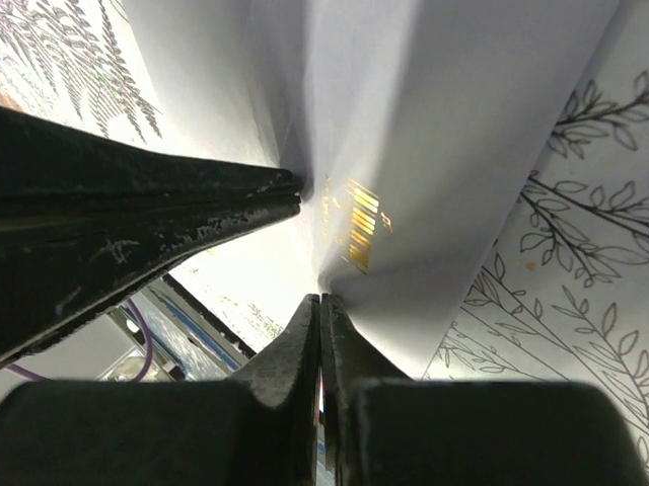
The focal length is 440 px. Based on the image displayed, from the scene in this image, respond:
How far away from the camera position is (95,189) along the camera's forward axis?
0.233 feet

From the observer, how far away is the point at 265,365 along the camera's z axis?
0.085 metres

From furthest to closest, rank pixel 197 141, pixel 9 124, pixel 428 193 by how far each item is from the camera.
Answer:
pixel 197 141
pixel 428 193
pixel 9 124

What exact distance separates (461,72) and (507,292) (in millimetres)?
47

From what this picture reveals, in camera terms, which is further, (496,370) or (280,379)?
(496,370)

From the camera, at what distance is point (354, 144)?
9.3 centimetres

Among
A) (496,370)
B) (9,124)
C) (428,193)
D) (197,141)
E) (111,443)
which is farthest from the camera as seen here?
(197,141)

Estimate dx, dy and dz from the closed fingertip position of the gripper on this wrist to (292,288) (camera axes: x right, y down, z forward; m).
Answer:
(-0.012, -0.002, 0.022)

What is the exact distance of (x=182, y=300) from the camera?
0.358 meters

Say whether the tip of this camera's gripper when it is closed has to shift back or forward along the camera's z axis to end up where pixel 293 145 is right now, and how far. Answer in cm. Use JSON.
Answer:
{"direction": "back", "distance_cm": 4.1}

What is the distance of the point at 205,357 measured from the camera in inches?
18.57

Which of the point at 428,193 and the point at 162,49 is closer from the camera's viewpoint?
the point at 428,193

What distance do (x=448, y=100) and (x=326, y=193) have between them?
0.047 m

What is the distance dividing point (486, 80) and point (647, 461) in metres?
0.093

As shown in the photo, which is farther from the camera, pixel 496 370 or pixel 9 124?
pixel 496 370

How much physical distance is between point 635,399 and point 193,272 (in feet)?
0.763

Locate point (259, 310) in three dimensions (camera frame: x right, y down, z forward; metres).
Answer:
(-0.033, 0.034, 0.223)

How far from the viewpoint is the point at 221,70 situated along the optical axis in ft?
0.357

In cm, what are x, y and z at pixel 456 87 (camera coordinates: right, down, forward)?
(2.1, -2.4, 6.8)

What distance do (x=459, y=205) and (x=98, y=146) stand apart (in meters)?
0.065

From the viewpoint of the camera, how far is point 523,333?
97 millimetres

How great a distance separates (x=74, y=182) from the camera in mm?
69

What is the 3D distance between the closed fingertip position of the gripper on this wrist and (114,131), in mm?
126

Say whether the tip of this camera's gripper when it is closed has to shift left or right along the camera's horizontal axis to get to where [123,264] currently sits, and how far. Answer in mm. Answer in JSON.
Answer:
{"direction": "left", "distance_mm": 33}

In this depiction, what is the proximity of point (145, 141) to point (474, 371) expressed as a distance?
0.149 meters

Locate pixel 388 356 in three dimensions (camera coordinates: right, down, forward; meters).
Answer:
(0.022, 0.038, 0.147)

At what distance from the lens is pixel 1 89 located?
30.3 cm
